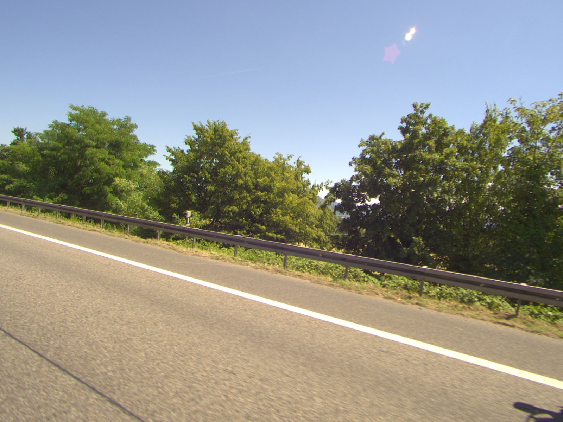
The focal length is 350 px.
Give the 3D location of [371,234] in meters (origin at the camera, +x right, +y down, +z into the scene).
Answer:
(3.42, 0.86, 13.12)

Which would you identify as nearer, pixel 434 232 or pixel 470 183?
pixel 434 232

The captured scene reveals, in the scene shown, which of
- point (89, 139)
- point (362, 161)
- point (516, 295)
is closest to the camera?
point (516, 295)

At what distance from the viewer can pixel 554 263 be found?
1075cm

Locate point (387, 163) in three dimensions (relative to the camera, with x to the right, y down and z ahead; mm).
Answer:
(4446, -1921, 14497)

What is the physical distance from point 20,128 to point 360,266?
37331 millimetres

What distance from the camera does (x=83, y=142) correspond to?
2646 cm

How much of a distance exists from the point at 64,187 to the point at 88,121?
7543mm

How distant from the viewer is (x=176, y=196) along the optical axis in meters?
18.2

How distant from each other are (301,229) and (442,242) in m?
7.20

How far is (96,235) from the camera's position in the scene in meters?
13.7

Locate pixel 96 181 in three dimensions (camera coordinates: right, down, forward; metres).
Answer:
(-15.63, -2.40, 29.85)

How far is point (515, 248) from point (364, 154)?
21.0 ft

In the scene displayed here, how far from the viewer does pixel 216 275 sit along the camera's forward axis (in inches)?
328

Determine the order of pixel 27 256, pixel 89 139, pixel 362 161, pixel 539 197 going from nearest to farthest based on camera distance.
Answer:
pixel 27 256 → pixel 539 197 → pixel 362 161 → pixel 89 139

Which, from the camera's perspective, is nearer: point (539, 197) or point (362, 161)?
point (539, 197)

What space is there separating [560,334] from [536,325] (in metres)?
0.65

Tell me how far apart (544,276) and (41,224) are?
1948cm

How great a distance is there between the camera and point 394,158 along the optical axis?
14.3 metres

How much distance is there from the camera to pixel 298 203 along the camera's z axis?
59.7 ft

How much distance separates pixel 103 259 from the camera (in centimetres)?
869

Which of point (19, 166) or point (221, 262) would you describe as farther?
point (19, 166)

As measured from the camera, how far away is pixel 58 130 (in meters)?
27.8
